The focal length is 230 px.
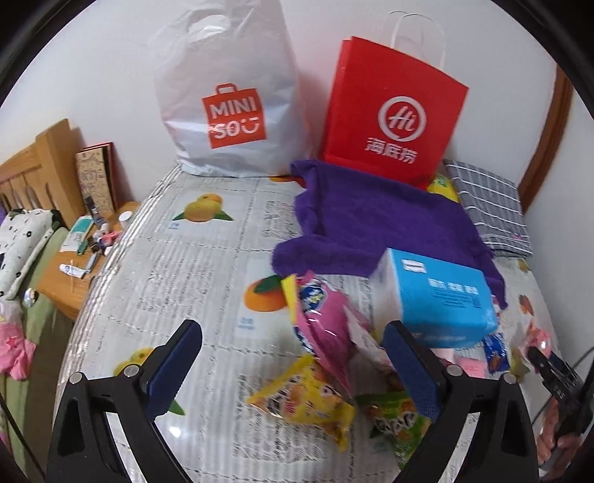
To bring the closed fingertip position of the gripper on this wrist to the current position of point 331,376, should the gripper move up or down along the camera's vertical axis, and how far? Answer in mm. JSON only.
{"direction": "down", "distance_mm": 54}

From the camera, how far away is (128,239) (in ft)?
0.827

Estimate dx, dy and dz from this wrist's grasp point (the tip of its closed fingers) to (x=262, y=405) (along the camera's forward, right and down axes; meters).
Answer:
(0.018, -0.024, 0.079)

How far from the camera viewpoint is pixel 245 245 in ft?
0.895

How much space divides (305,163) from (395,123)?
172 millimetres

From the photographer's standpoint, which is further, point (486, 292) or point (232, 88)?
point (232, 88)

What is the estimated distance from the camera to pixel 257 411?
0.156 m

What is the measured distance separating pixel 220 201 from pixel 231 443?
12.01 inches

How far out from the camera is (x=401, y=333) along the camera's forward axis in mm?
91

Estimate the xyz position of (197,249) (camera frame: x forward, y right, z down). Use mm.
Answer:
(259, -116, -10)

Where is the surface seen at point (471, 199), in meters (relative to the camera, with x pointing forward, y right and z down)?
(0.368, 0.383, -0.125)

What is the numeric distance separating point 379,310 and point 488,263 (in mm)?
259

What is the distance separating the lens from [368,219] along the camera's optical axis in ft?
1.116

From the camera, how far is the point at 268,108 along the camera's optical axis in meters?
0.275

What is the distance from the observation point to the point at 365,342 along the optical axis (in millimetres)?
138

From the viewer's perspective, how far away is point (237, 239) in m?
0.277

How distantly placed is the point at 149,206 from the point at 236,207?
14.2cm

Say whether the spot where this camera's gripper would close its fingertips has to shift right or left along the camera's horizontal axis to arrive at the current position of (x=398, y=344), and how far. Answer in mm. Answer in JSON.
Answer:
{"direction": "right", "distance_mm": 48}

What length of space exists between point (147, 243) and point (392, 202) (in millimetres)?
406

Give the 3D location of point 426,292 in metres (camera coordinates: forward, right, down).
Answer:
(0.187, 0.126, 0.033)

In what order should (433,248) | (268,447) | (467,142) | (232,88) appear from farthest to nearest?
(467,142)
(433,248)
(232,88)
(268,447)

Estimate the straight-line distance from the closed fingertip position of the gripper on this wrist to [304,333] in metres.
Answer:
0.036

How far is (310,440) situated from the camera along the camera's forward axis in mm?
143

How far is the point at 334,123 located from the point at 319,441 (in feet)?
1.358

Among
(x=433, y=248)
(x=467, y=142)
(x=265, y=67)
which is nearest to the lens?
(x=265, y=67)

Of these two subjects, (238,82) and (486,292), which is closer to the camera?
(486,292)

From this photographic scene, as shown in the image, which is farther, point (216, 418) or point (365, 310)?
point (365, 310)
